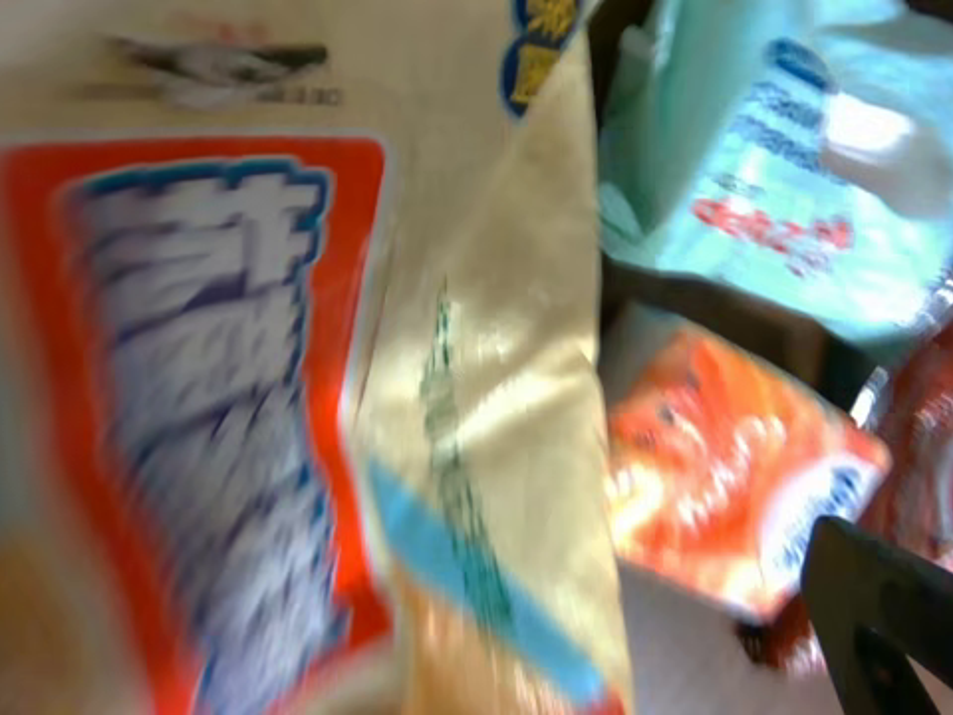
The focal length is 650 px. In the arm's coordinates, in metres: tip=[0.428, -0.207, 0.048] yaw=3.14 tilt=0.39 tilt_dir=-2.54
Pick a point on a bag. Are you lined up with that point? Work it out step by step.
Bag: pixel (161, 259)
Where the gripper would land: (425, 536)
Error right in the image: about -0.034 m
Error up in the image: about 0.050 m
Image right, in the arm's axes = (cos(yaw), sin(yaw)) = (cos(3.14), sin(3.14)) = (-1.000, 0.002)
Image up, in the arm's axes = (-sin(yaw), cos(yaw)) = (-0.002, -1.000)
Move = error right * image right + error up * image up = -0.034 * (-1.000, 0.002) + 0.050 * (-0.002, -1.000) = (0.034, -0.050) m
Target = tip + move = (0.428, -0.207) + (0.034, -0.050) = (0.462, -0.257) m
Distance to move = sqrt(0.034^2 + (-0.050)^2) = 0.060 m
Lined up (within 0.02 m)? 0.060 >= 0.02, so no
